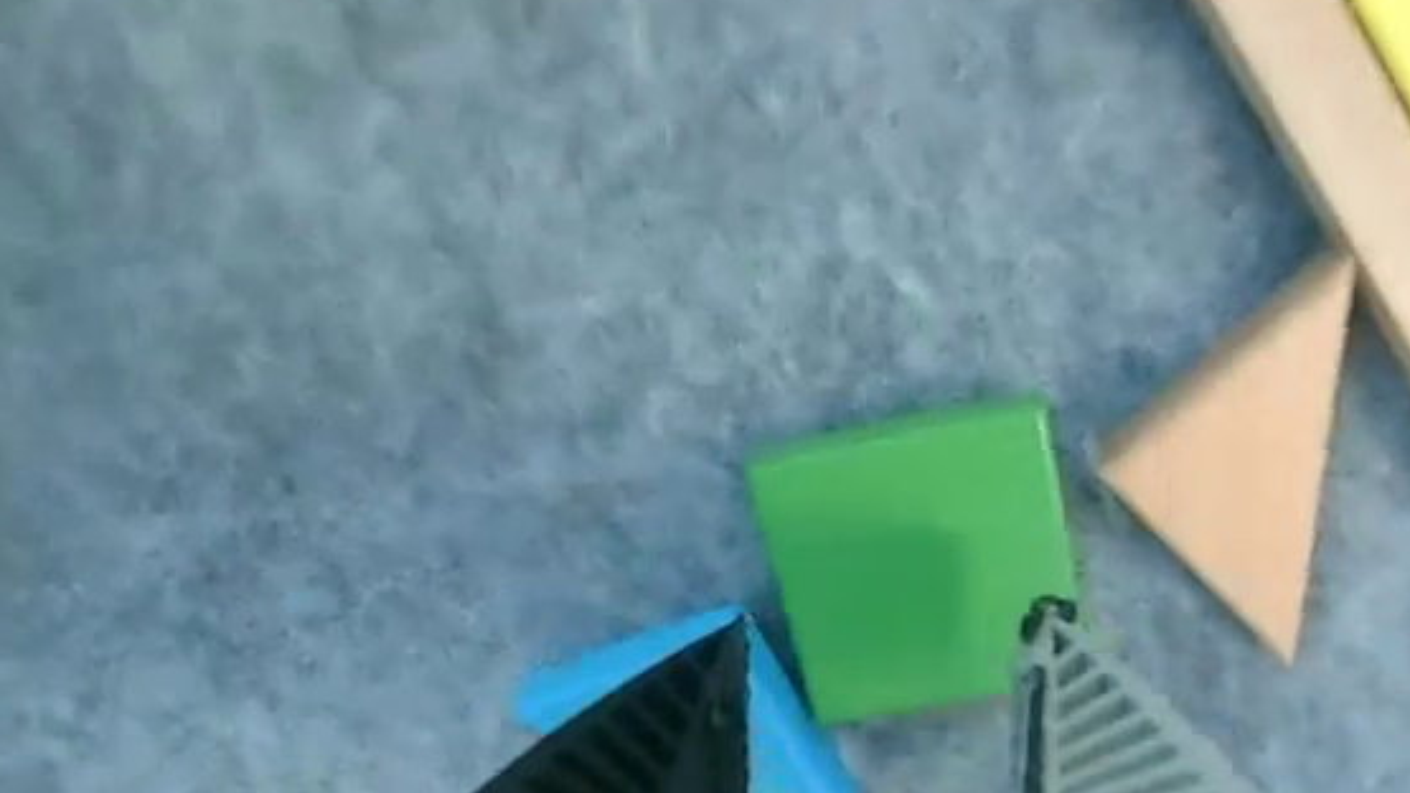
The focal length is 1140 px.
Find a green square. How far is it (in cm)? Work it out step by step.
Location: (910, 547)
Endpoints: (778, 589), (1069, 530)
Span in pixels = sqrt((1069 - 778)^2 + (589 - 530)^2) = 297 px
Actual span ≈ 3.5 cm
Distance from the camera = focal length * actual span / span in pixels = 1140 * 3.5 / 297 = 13.4 cm
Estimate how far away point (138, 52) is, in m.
0.136
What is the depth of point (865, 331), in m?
0.137
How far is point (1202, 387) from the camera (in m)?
0.126
